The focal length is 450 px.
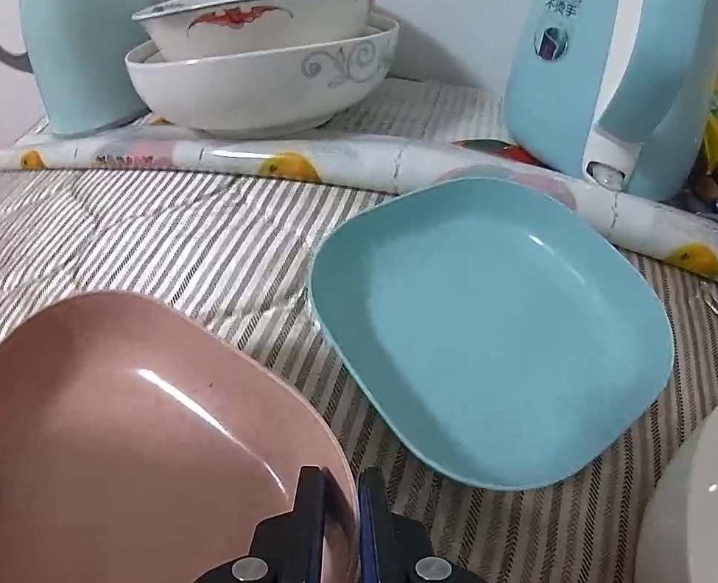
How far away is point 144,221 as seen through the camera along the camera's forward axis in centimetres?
25.3

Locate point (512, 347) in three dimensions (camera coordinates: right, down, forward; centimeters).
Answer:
(6.6, 2.2, 18.5)

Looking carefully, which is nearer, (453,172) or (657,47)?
(657,47)

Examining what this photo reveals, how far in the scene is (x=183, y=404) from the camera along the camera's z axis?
0.145 meters

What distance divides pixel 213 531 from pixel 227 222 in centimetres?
17.3

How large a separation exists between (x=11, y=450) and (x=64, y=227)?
18.7cm

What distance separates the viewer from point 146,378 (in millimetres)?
148

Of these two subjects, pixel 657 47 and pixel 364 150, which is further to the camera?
pixel 364 150

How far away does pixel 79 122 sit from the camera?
327 millimetres

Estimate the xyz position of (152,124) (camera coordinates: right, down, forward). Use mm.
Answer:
(-172, -149, 342)

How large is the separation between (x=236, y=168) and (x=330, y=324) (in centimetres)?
14.4

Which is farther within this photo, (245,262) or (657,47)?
(245,262)

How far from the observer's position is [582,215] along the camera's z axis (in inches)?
8.67

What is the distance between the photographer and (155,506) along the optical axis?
123mm

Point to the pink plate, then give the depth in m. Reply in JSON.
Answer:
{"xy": [112, 446], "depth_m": 0.132}

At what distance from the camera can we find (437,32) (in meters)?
0.351

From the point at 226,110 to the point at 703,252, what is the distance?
0.285 metres

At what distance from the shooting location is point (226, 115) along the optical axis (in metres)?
0.250
